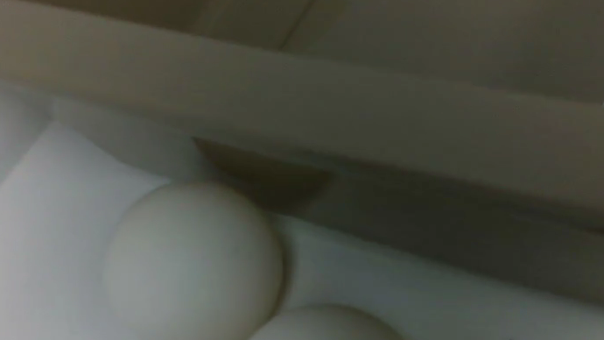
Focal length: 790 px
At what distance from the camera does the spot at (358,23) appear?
Roughly 10 in from the viewpoint.
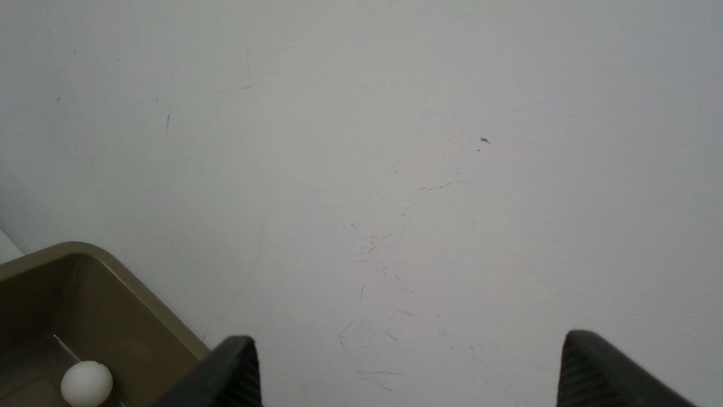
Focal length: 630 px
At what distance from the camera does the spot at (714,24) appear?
Roughly 14 in from the viewpoint.
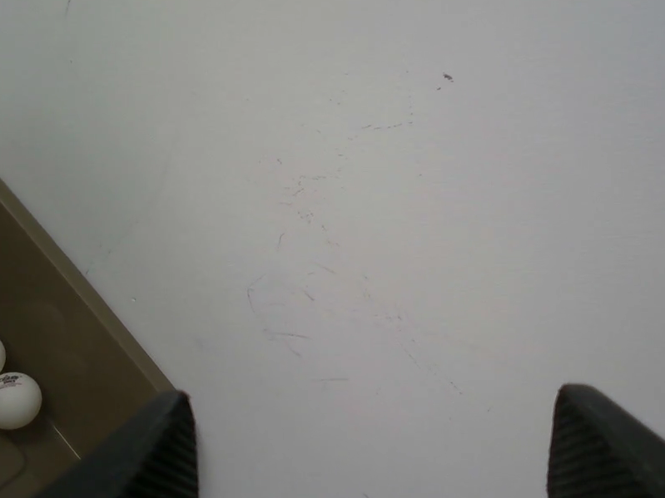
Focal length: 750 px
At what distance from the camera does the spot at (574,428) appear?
Roughly 4 in from the viewpoint.
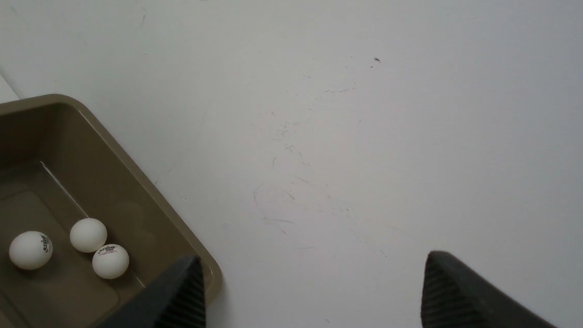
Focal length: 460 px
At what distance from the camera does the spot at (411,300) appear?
Roughly 19 in from the viewpoint.
